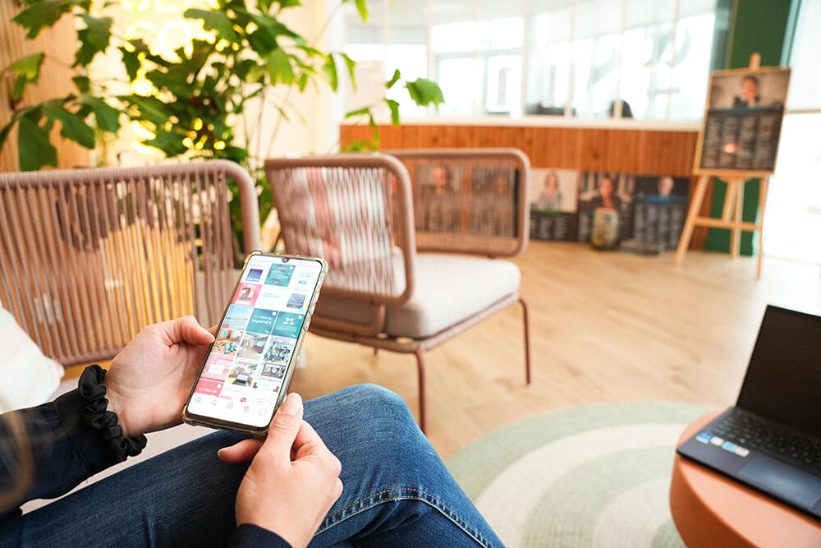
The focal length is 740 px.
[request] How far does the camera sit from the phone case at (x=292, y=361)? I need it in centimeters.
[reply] 59.8
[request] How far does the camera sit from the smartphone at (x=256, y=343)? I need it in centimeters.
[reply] 61.0
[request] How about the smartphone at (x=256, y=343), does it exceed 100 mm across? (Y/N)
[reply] N
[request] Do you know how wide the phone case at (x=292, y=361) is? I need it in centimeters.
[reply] 6.9
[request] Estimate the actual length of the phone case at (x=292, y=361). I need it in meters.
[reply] 0.154
